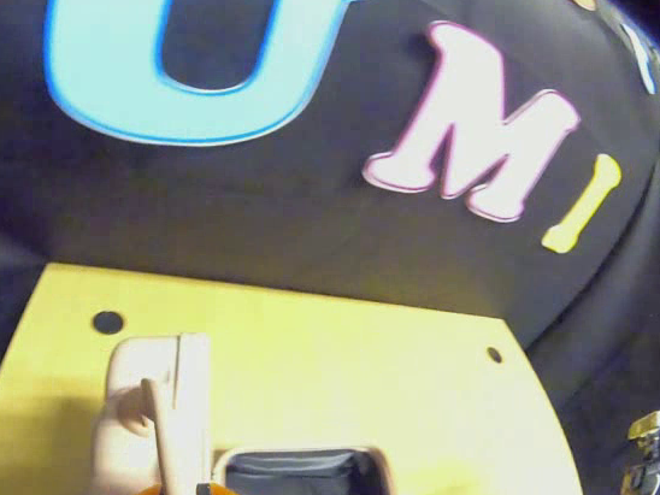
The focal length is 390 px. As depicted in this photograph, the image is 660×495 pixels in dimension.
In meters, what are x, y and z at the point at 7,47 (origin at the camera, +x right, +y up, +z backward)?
(-0.292, 0.268, -0.252)

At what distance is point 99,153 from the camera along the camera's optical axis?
403mm

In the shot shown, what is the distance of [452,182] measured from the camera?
53.1 centimetres

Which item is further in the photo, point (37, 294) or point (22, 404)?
point (37, 294)

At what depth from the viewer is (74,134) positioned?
370 millimetres

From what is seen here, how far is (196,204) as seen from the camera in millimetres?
506

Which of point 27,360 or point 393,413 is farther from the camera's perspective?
point 393,413

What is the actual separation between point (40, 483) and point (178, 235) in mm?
438

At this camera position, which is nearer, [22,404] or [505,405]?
[22,404]

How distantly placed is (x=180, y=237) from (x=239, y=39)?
347 mm

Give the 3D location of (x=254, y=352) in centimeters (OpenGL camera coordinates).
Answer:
(-12.0, -19.4, -60.9)

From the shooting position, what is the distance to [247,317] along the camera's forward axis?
67.4 centimetres

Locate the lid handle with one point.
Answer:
[172, 424]

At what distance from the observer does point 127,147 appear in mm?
405

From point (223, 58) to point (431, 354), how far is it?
27.34 inches

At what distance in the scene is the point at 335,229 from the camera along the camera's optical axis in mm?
579

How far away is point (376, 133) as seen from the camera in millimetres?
460

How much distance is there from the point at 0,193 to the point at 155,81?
314 millimetres
